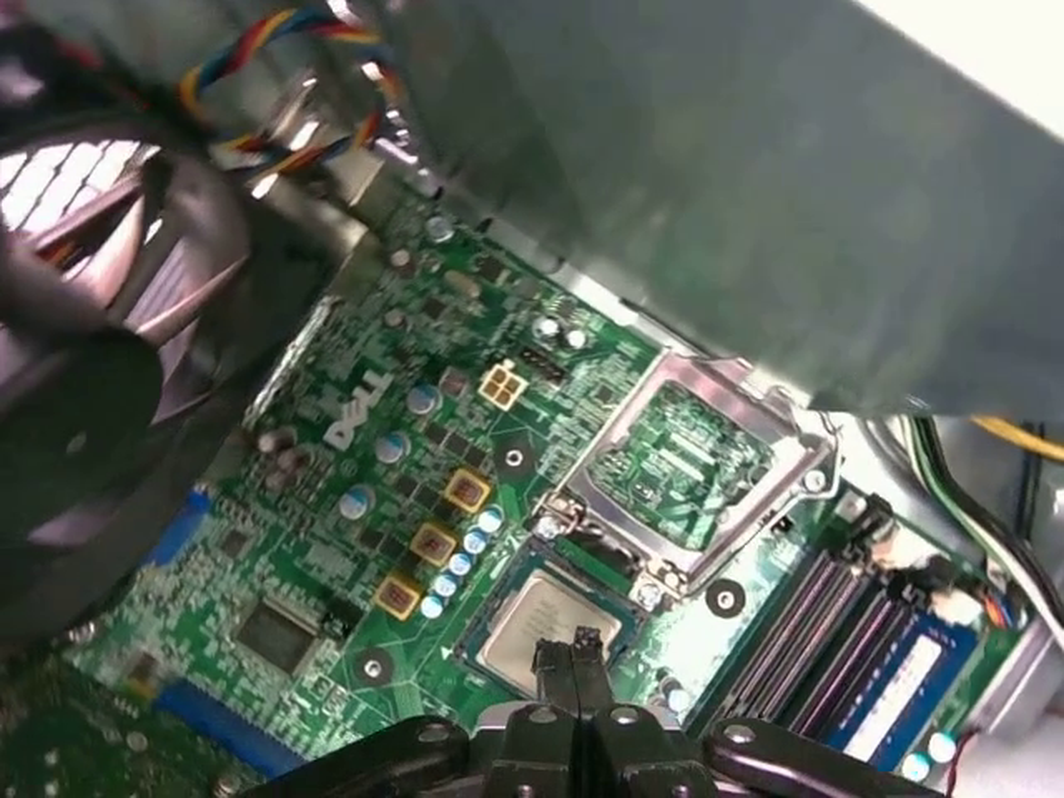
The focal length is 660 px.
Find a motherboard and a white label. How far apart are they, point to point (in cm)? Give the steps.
Motherboard: pixel (474, 469), depth ≈ 19.4 cm
White label: pixel (371, 389), depth ≈ 19.5 cm
Gap in the image plane ≈ 3.9 cm
Depth gap = 19.5 − 19.4 = 0.1 cm
Straight-line distance = √(gap in the image plane² + depth gap²) = √(3.9² + 0.1²) = 3.9 cm
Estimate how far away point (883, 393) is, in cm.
13.5
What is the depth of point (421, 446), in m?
0.20
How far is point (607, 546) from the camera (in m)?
0.19
